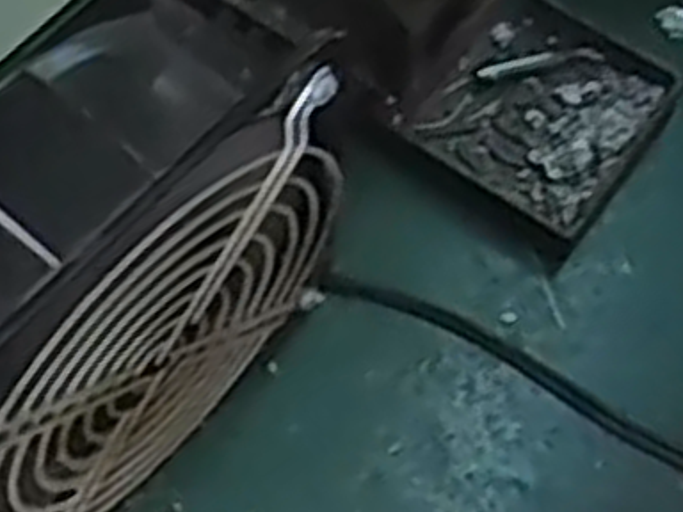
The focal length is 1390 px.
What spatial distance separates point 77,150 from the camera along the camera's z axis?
0.978 ft

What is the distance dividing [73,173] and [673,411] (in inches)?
8.46

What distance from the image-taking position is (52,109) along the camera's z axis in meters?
0.301

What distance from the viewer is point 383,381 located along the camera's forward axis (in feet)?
1.414

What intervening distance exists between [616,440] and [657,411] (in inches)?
0.64

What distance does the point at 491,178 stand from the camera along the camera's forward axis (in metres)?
0.450

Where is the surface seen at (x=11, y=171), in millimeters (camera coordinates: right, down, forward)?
(-70, -18, 295)

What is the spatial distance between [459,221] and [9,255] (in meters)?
0.189

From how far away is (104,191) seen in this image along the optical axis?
0.294 meters

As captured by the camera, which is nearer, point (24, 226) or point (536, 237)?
point (24, 226)

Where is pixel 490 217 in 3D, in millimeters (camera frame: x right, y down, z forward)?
(46, -12, 444)

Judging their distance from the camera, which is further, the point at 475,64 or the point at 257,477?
the point at 475,64

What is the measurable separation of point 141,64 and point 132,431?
3.90 inches

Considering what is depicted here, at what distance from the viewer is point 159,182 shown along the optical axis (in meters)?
0.294

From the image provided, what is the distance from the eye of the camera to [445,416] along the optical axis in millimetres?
426

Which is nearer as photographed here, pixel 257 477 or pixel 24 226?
pixel 24 226

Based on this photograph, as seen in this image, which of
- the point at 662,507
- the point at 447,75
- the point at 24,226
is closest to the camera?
the point at 24,226

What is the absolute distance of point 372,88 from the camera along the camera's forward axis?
0.444m

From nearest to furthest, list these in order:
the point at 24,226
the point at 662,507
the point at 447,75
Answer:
the point at 24,226 < the point at 662,507 < the point at 447,75

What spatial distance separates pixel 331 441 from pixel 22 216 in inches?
6.32

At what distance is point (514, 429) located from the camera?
423mm

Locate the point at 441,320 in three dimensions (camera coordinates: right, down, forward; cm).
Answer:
(3.1, 2.0, 43.7)

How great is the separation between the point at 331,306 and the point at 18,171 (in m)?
0.161
